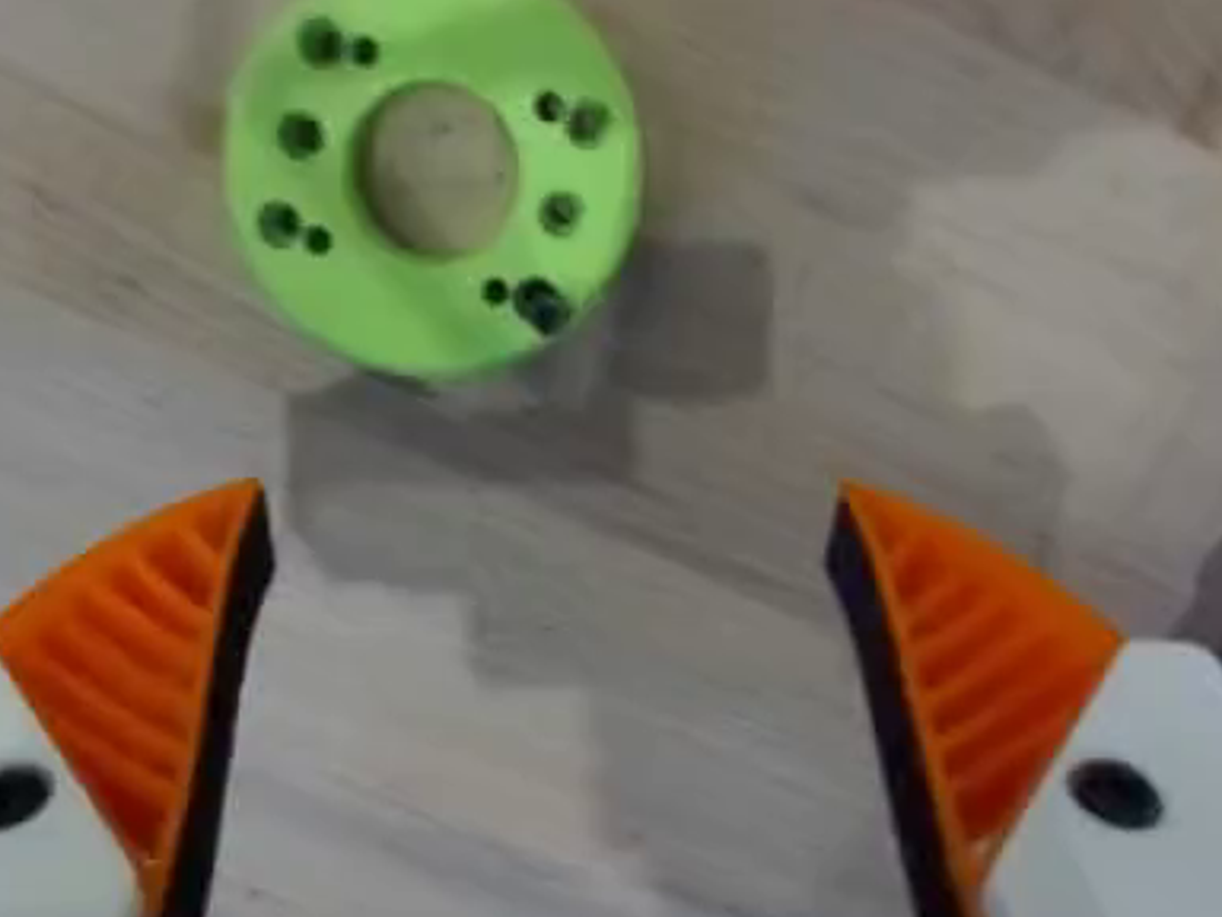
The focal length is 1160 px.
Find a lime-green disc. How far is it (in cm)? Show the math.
Position in the image: (424, 20)
Endpoints: (227, 165), (638, 165)
Span in pixels = 638 - 227 = 411 px
True span ≈ 8.9 cm
Depth = focal length * true span / span in pixels = 1160 * 8.9 / 411 = 25.1 cm
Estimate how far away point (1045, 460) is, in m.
0.29
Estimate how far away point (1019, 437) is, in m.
0.29
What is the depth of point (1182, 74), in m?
0.26
